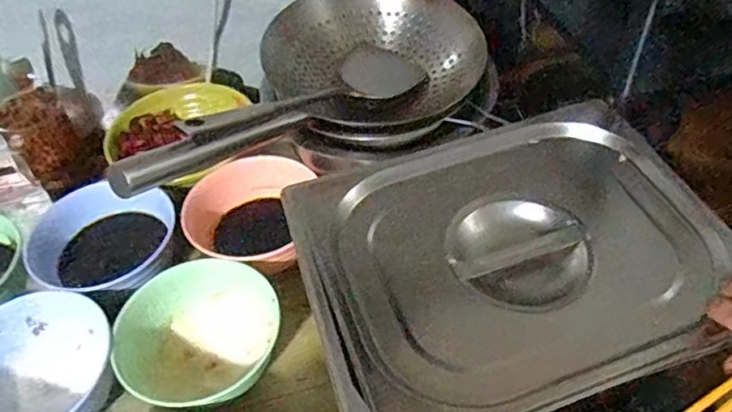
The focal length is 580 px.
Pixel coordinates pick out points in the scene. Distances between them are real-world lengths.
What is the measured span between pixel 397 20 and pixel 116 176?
0.445 metres

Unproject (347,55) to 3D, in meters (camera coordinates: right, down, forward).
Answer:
(-0.024, -0.197, 0.779)

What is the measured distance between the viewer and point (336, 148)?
0.647 metres

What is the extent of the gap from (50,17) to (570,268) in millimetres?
654

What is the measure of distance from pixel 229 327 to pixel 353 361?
24.4cm

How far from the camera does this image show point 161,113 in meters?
0.826

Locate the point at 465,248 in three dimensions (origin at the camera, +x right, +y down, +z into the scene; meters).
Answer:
(0.080, 0.034, 0.462)

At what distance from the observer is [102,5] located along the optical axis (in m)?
0.739

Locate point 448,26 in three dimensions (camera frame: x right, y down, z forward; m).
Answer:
(0.105, -0.227, 0.749)

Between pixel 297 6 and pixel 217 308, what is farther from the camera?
pixel 297 6

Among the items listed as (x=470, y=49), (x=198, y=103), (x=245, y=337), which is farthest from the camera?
(x=198, y=103)

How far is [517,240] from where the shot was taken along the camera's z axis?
476mm

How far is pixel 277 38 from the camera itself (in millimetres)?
705

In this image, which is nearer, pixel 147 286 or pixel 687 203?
pixel 687 203

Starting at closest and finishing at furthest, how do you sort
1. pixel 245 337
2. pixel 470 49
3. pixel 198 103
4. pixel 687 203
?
pixel 687 203 → pixel 245 337 → pixel 470 49 → pixel 198 103

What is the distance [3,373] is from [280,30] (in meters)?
0.473

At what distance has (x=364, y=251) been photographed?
474 millimetres

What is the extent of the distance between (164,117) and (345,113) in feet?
0.948

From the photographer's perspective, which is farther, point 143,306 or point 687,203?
point 143,306

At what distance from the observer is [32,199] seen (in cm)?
80.6

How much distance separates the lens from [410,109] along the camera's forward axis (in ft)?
2.259

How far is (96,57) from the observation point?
775 millimetres

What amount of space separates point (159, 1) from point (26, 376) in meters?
0.458
